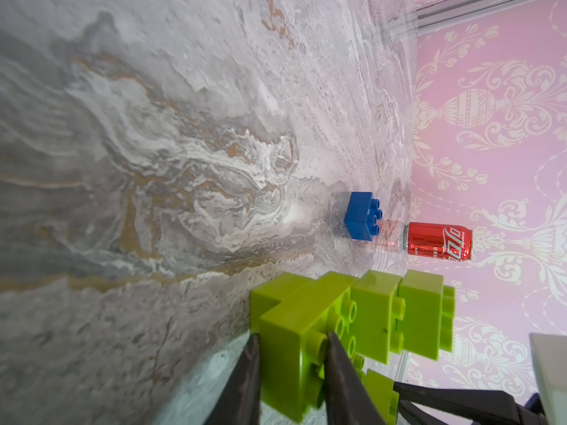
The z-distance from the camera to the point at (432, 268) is 60.6 cm.
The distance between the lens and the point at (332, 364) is 7.2 cm.
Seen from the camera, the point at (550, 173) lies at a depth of 46.5 cm.
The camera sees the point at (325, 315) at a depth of 9.1 cm.
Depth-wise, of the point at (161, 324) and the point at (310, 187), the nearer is the point at (161, 324).
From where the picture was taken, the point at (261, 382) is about 7.0 cm away.
